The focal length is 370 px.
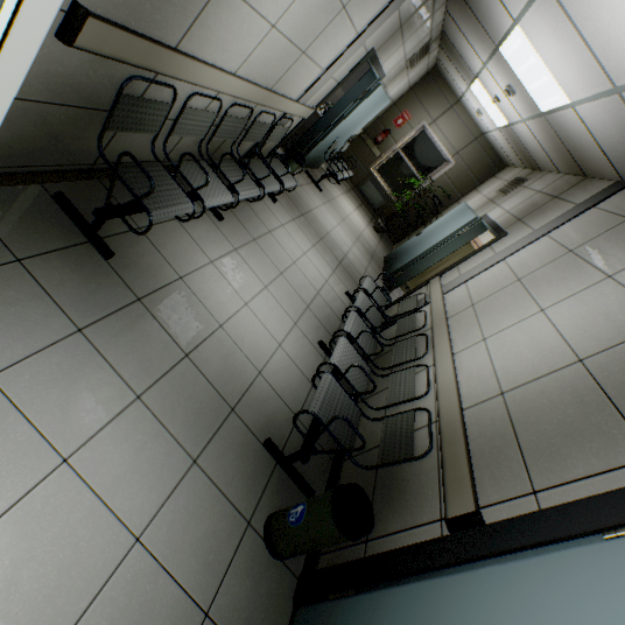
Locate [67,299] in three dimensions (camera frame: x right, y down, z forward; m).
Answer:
(-1.42, -0.08, 2.07)

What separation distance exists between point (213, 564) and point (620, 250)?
363cm

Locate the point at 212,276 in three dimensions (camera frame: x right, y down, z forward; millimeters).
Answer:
(-896, -322, 3267)

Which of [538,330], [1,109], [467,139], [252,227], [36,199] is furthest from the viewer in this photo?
[467,139]

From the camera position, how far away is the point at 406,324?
4.52 metres

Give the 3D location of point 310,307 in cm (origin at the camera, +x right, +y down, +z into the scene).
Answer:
(-3, -7, 447)

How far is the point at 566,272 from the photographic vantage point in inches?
131

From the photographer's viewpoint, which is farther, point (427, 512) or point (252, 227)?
point (252, 227)

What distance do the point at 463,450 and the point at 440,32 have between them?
7.14 meters

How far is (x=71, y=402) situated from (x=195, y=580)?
107 centimetres

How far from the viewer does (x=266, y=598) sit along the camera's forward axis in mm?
2111

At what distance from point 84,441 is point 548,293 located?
11.5 ft

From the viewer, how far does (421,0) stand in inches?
174

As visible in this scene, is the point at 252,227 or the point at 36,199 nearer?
the point at 36,199

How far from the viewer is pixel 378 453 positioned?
2934 millimetres

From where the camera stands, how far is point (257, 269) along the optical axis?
394 cm

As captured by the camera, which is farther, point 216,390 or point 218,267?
point 218,267

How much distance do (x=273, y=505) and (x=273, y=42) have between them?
3.45 meters

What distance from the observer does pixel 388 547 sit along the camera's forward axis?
2138 millimetres

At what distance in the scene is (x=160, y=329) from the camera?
2495mm

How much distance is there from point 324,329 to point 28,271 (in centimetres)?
303

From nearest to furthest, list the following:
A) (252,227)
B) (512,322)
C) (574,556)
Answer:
(574,556), (512,322), (252,227)

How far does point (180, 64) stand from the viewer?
7.35 ft
